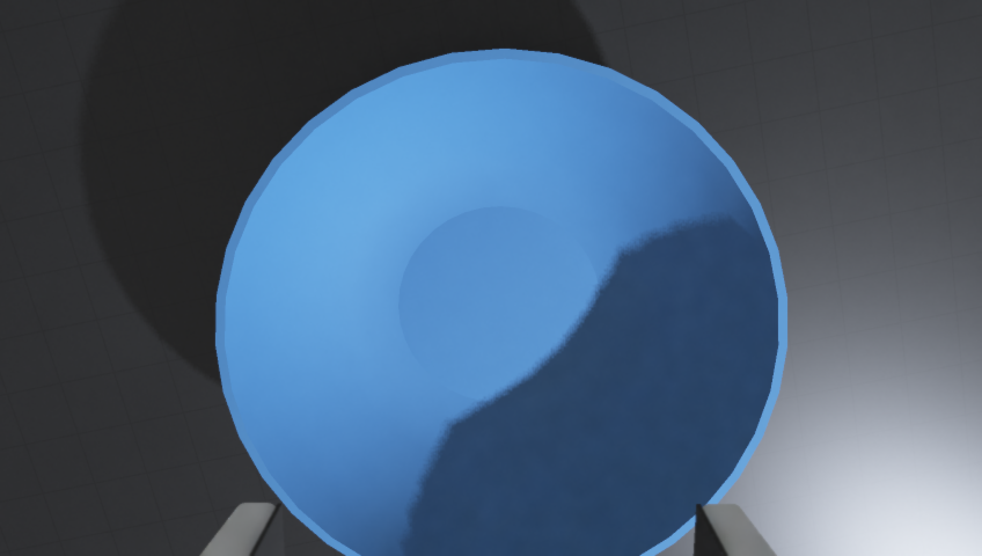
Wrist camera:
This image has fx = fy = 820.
<question>Give the horizontal offset in the image from the fingertips to the bowl at (502, 314). Give it in millimeters.</question>
<answer>5 mm to the right</answer>
<question>Is point (323, 59) on the gripper's line, within 50 mm?
(a) Yes
(b) No</question>
<answer>b</answer>
<question>How far sideways must you move the gripper to be aligned with point (526, 178)? Give it in millimeters.</question>
<answer>14 mm to the right</answer>
<question>Looking at the image, is point (97, 450) situated on the gripper's left or right?
(a) right
(b) left</question>
<answer>b</answer>
<question>Suppose you drive the end effector forward by 90 mm. Would you still come up short of the bowl at (502, 314)?
(a) Yes
(b) No</question>
<answer>a</answer>
